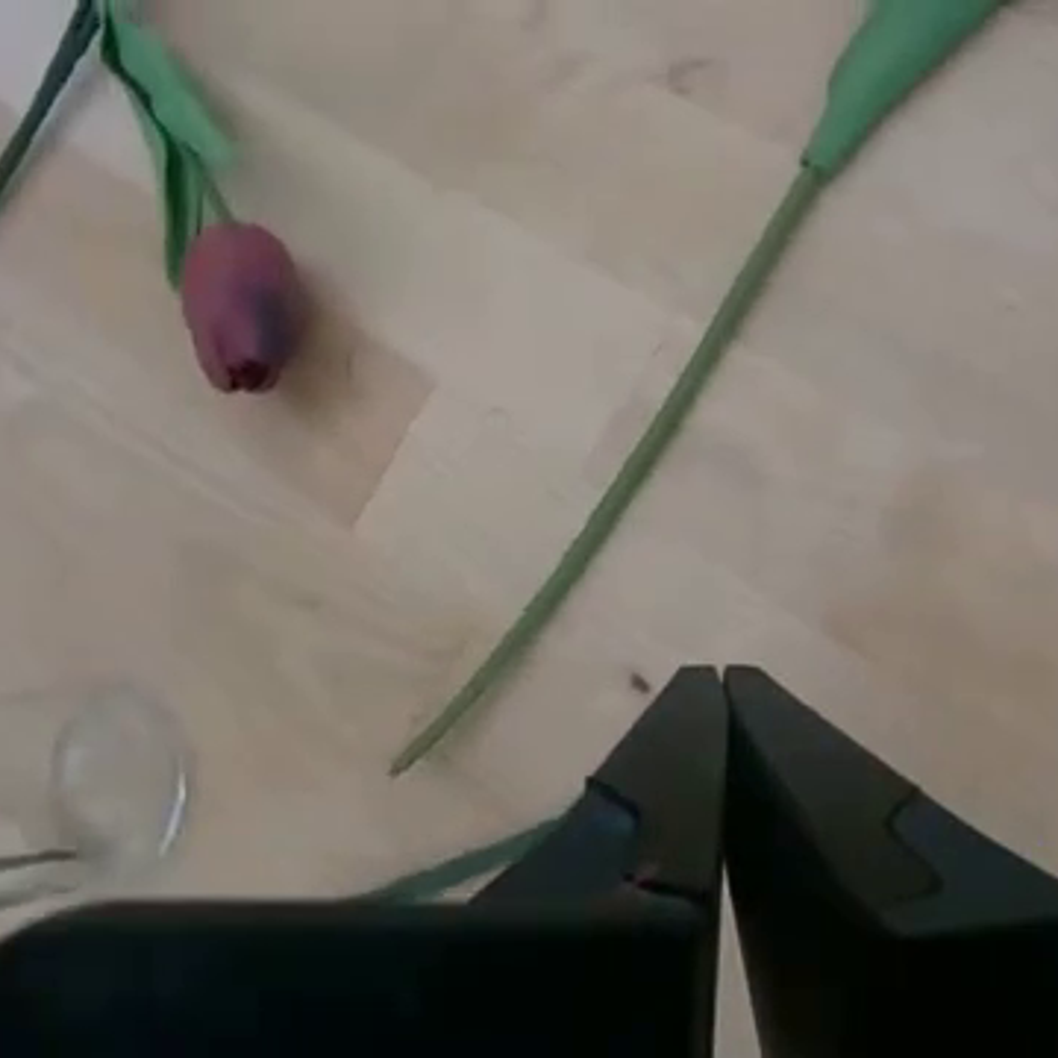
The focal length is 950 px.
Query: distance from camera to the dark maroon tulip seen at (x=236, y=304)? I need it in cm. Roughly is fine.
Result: It's roughly 25 centimetres from the lens.
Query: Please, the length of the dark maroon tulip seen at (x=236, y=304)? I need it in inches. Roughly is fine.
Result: Roughly 2 inches at its longest.
